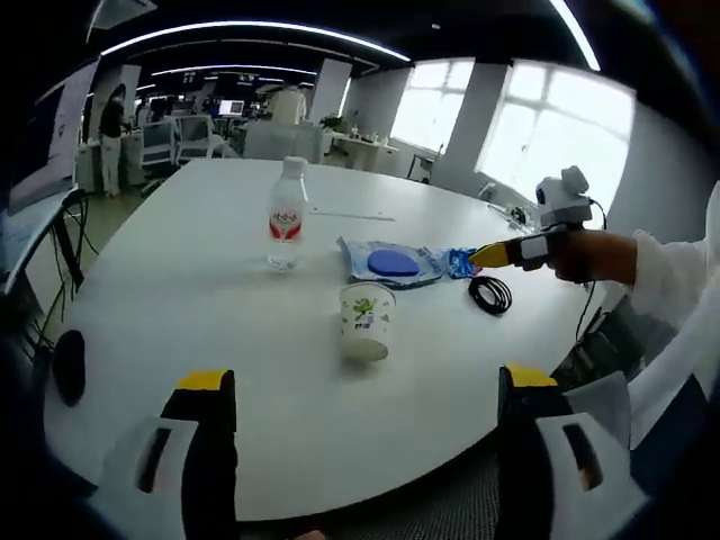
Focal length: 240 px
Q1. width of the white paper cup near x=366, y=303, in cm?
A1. A gripper closing on the white paper cup near x=366, y=303 needs an opening of about 6.0 centimetres.

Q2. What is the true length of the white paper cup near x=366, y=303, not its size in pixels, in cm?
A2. Along its longest axis, the white paper cup near x=366, y=303 measures 9.6 centimetres.

